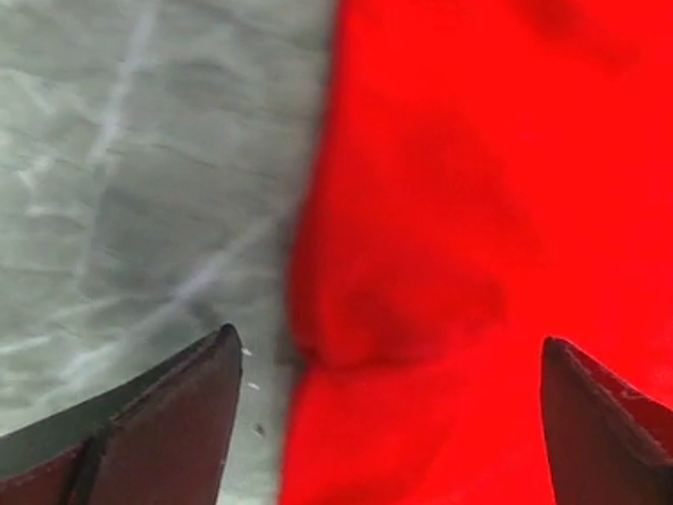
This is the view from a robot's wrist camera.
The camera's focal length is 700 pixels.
[INFO] the red cloth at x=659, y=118 lateral position vs fingertips: right: 0.064 m
[INFO] TCP to the red cloth along tool axis: 0.055 m
